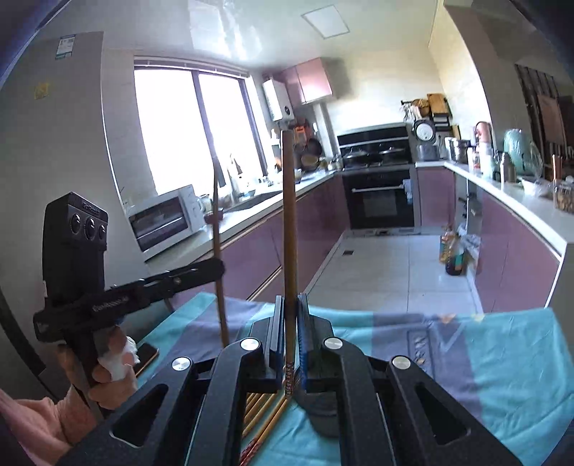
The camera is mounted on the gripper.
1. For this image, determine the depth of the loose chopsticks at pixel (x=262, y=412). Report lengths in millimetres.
252 mm
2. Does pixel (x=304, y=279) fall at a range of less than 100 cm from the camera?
no
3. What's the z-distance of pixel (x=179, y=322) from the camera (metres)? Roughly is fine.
0.50 m
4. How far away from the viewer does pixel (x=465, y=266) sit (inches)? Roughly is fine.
52 in
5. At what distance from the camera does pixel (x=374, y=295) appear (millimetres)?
1516 mm
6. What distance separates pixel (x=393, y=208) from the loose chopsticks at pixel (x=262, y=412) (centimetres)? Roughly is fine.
233 cm
